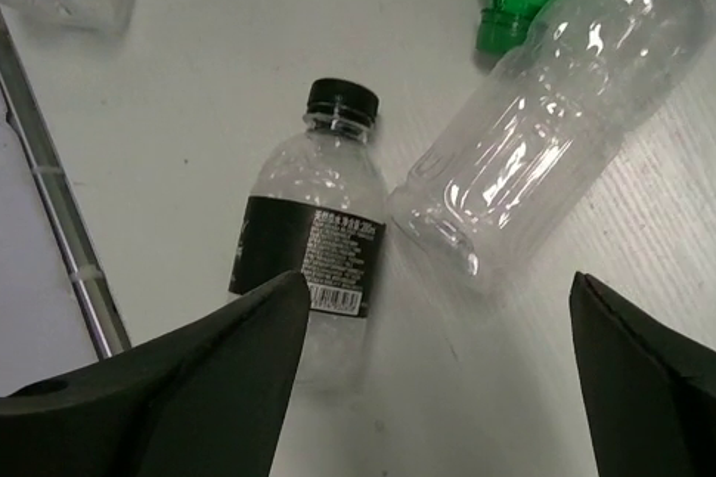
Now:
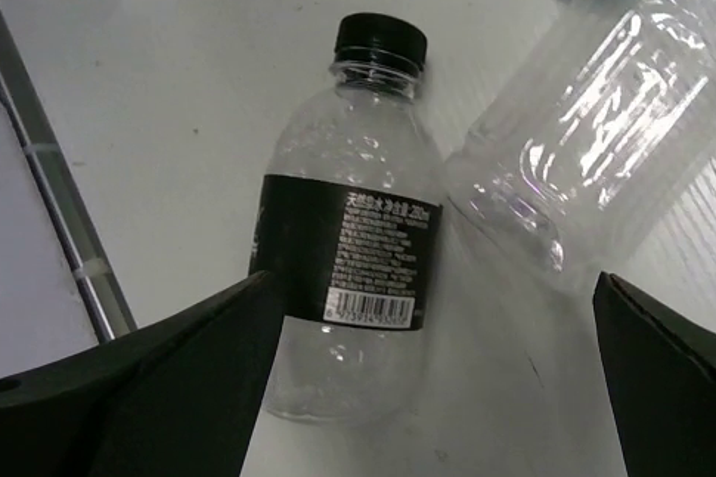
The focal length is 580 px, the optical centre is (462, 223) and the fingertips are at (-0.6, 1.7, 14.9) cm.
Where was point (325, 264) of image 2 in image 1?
[295, 263]
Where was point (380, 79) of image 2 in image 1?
[341, 127]
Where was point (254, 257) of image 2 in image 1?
[238, 258]
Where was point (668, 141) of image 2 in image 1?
[548, 181]
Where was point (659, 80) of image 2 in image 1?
[543, 139]
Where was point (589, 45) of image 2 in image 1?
[497, 112]
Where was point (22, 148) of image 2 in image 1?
[30, 169]
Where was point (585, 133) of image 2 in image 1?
[489, 175]
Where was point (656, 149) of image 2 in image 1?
[539, 187]
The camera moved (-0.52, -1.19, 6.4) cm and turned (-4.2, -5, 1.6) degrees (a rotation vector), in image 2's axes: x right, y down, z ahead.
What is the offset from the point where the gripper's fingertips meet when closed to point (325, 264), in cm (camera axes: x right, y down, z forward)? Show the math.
In image 1: (295, 263)
Lens distortion: small
Corrected for the turn = (295, 263) rotated by (4.2, 5, -1.6) degrees = (350, 224)
Parallax in y = 224 - 264 = -40 px
Pixels from centre = 224 - 223 = 1 px
Depth = (focal length × move down - pixels from centre × move ahead) / parallax = (580 × (-1.19) - 1 × 6.4) / (-40) = (-690.2 - 6.4) / (-40) = -696.6 / (-40) = 17.4 cm
Right of the camera = (x - centre x) × depth / focal length = (325 - 462) × 17.4 / 580 = -4.1 cm
Down from the camera = (y - centre y) × depth / focal length = (264 - 223) × 17.4 / 580 = 1.2 cm
From the fingertips = (right, down, depth) - fingertips = (-4.1, 1.2, 17.4) - (-0.6, 1.7, 14.9) = (-3.5, -0.5, 2.5) cm
Would the fingertips close on that exact spot? no
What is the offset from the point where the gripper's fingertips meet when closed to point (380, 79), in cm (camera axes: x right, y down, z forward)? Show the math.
In image 1: (341, 127)
Lens distortion: small
Corrected for the turn = (341, 127) rotated by (4.2, 5, -1.6) degrees = (388, 87)
Parallax in x = 388 - 380 = 8 px, too small to triangulate
Estimated depth ≈ 19.6 cm
Right of the camera = (x - centre x) × depth / focal length = (380 - 462) × 19.6 / 580 = -2.8 cm
Down from the camera = (y - centre y) × depth / focal length = (79 - 223) × 19.6 / 580 = -4.9 cm
From the fingertips = (right, down, depth) - fingertips = (-2.8, -4.9, 19.6) - (-0.6, 1.7, 14.9) = (-2.2, -6.6, 4.7) cm
Would the fingertips close on that exact spot? no
